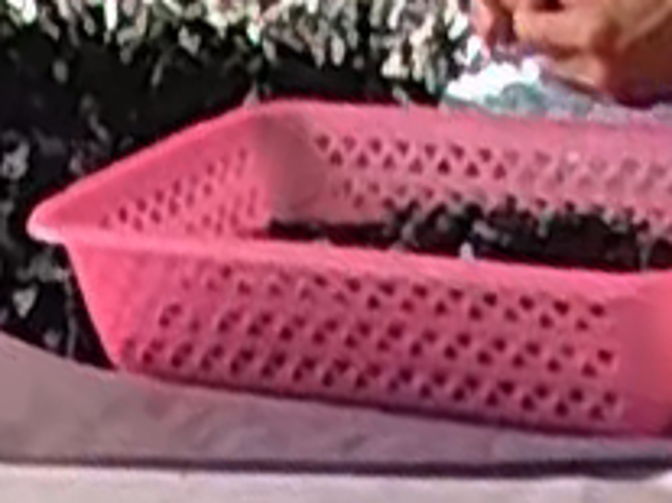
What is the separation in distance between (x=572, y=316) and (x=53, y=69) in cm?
46.7

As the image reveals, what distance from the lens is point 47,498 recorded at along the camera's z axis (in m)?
0.760

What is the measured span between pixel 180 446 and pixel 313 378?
0.059 meters

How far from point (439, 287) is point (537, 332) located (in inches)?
1.53

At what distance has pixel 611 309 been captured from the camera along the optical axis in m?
0.702

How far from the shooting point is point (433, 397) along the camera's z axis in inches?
30.17

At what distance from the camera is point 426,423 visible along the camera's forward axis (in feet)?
2.482

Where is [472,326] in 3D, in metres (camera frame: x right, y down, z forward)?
(0.049, 0.027, 0.736)

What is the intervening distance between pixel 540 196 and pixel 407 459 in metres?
0.162

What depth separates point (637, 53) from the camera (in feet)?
2.791

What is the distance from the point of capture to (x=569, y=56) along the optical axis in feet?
2.884

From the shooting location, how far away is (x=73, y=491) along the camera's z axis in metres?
0.761

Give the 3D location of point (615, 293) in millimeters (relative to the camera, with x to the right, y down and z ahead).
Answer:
(95, 14, 697)

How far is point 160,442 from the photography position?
769 millimetres

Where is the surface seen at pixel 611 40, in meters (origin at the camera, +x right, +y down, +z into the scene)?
(0.115, -0.088, 0.854)

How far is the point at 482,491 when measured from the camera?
2.350ft
